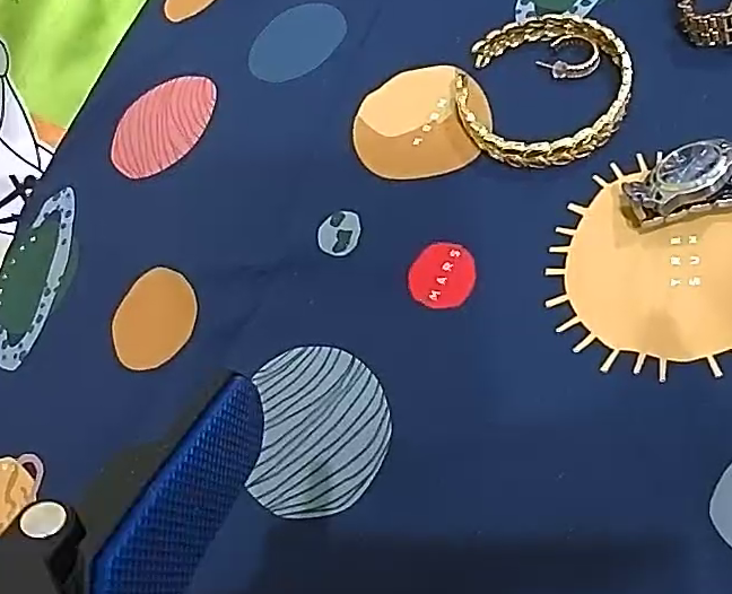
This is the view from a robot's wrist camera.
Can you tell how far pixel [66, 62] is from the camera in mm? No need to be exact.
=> 344 mm.
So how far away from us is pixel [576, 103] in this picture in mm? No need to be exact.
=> 205 mm.
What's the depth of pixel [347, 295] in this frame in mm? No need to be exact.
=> 202 mm.
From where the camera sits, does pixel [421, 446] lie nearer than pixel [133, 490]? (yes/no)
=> No.
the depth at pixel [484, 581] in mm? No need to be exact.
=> 158 mm.
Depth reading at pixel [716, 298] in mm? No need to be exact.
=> 165 mm.
